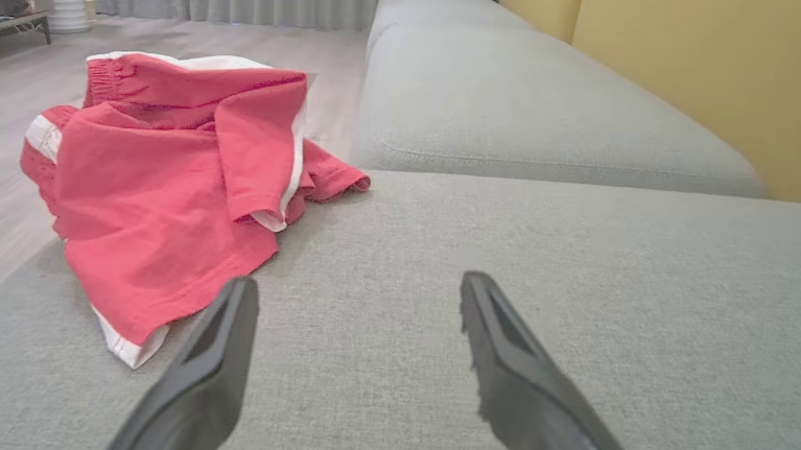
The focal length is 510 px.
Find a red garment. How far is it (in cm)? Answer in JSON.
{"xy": [183, 169], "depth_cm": 36.0}
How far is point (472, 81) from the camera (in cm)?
85.9
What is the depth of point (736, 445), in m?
0.232
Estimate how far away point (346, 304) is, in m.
0.308
